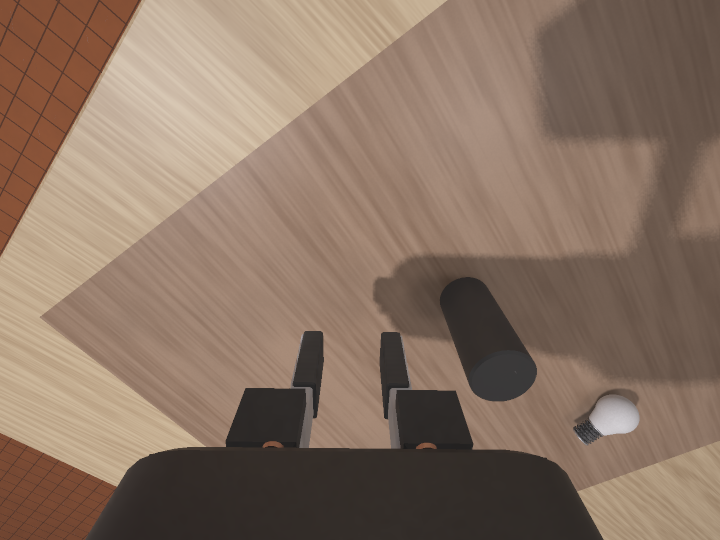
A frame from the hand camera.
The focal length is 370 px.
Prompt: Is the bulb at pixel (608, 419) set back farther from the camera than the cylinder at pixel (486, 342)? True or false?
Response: True

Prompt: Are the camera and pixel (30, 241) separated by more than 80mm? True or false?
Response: True

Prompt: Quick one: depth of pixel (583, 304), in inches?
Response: 7.6in

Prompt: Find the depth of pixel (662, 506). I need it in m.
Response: 0.272m

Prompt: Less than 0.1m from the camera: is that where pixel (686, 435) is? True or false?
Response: False

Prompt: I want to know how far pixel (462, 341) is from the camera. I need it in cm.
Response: 15.1cm

